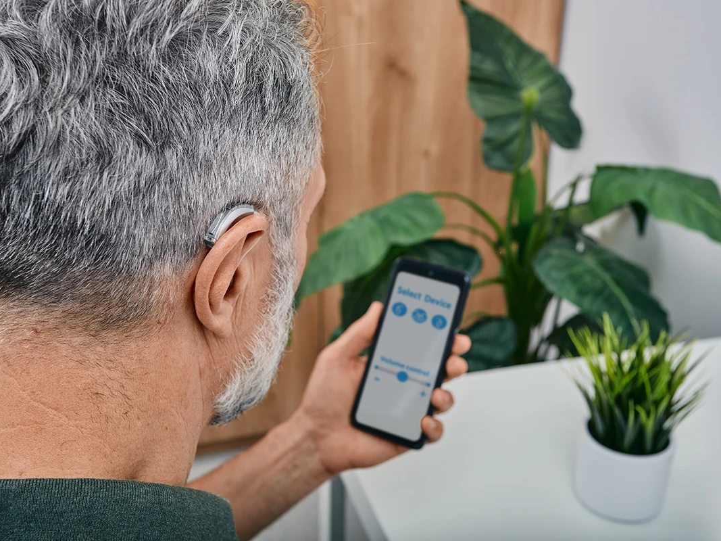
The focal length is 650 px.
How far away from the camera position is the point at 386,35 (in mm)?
1457

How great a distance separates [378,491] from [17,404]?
0.39 metres

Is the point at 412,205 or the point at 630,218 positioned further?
the point at 630,218

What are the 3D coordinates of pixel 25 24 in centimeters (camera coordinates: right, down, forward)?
(-23, -17, 45)

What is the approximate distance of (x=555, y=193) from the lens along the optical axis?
1660mm

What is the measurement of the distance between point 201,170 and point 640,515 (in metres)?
0.55

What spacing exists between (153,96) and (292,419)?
1.70 feet

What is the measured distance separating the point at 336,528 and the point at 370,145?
0.95 m

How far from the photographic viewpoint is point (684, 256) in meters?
1.23

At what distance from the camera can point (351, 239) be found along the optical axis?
1.10 metres

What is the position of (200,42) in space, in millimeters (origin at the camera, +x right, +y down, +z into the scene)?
(-119, -169, 477)

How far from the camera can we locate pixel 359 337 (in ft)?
2.70

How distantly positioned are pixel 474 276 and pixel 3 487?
0.88 meters

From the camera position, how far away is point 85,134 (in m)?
0.44

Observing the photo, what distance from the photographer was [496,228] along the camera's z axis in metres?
1.26

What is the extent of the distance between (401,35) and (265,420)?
1.08 metres

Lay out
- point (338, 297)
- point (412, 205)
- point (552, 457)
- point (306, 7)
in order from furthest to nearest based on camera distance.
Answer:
point (338, 297)
point (412, 205)
point (552, 457)
point (306, 7)

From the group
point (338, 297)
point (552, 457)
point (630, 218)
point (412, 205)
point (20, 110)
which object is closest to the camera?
point (20, 110)

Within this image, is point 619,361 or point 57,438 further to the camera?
point 619,361

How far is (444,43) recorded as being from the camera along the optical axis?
59.1 inches

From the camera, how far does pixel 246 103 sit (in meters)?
0.50

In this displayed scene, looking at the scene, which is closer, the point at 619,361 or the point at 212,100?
the point at 212,100

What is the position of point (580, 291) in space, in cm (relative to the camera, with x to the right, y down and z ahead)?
(35, 3, 103)
